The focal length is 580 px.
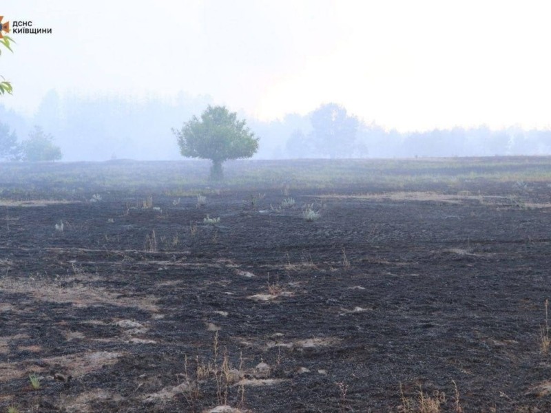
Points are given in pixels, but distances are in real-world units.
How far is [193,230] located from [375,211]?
27.9 ft

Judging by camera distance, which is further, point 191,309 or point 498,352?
point 191,309

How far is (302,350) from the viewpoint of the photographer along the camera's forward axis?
297 inches

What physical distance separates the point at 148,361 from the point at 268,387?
1694mm

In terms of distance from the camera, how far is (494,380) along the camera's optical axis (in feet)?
20.9

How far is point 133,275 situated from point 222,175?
44145 mm

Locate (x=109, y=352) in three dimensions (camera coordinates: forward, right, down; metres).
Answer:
(7.52, -2.15, 1.88)

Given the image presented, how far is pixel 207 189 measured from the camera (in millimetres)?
42844

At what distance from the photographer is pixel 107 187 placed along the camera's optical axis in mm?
47969

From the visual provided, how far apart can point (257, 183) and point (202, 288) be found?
4041cm

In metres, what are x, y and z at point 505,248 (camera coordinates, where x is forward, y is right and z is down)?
(15.02, 5.95, 1.09)

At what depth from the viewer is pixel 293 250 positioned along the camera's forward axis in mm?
15531

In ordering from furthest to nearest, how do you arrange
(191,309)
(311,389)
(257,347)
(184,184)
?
(184,184) > (191,309) > (257,347) > (311,389)

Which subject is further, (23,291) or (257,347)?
(23,291)

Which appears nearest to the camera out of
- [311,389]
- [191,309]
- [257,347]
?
[311,389]

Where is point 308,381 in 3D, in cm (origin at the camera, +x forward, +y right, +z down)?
(647, 37, 195)

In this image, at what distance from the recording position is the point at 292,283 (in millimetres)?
11766

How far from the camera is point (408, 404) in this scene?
556 centimetres

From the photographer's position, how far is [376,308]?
31.6 ft

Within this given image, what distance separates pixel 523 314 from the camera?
9.05 m

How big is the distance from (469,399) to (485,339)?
2.11 m

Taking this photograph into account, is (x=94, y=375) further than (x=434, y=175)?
No

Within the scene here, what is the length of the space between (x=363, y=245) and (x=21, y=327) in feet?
31.9
